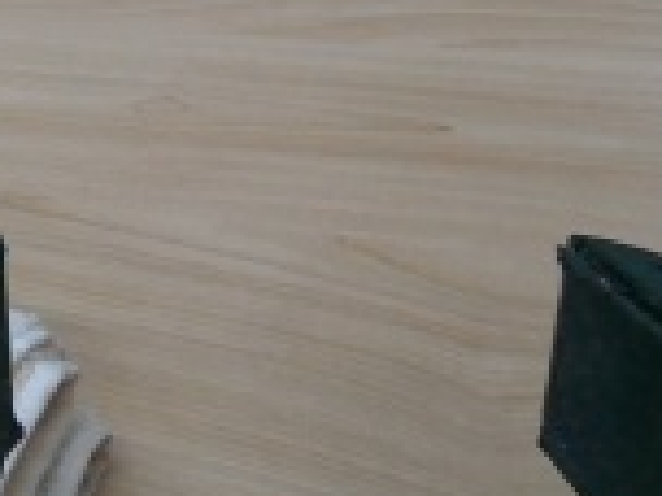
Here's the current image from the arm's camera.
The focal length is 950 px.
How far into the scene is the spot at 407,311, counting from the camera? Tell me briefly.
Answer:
From the lens, the spot at 407,311 is about 26.5 cm away.
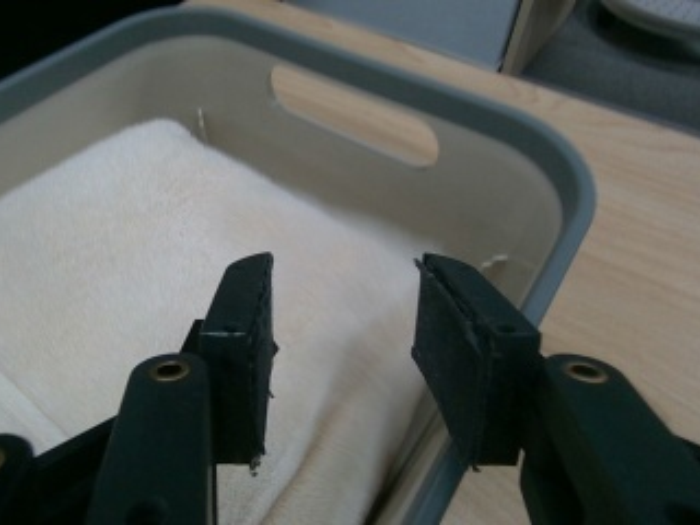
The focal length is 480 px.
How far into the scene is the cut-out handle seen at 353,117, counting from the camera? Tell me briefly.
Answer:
From the lens, the cut-out handle seen at 353,117 is about 29.7 cm away.
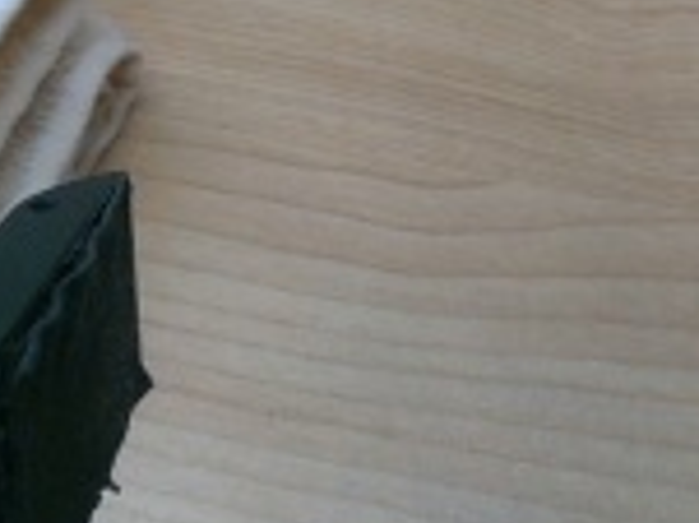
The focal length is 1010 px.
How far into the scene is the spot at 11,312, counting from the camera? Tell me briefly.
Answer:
From the lens, the spot at 11,312 is about 7.3 cm away.
